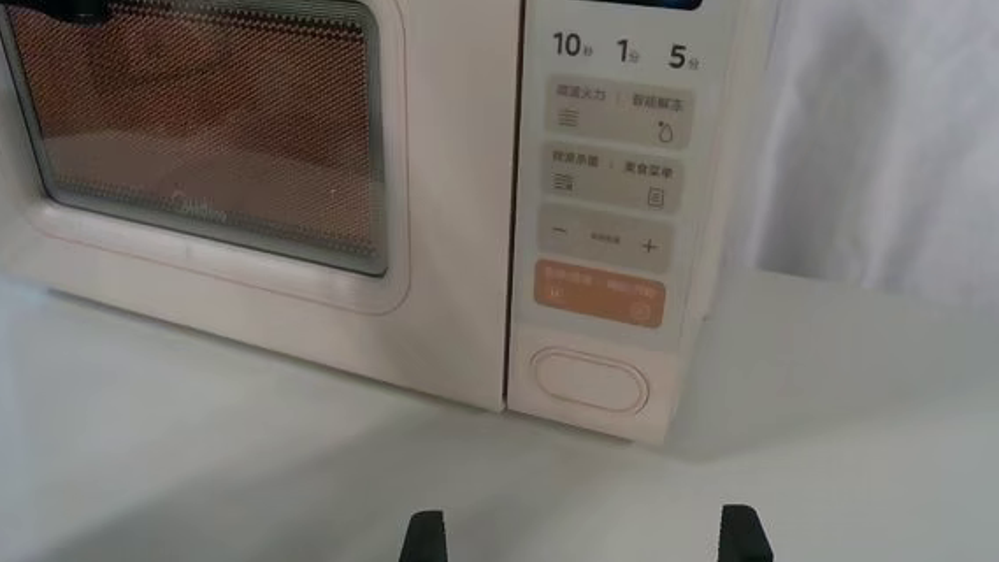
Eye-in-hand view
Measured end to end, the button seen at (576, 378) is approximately 0.055 meters.
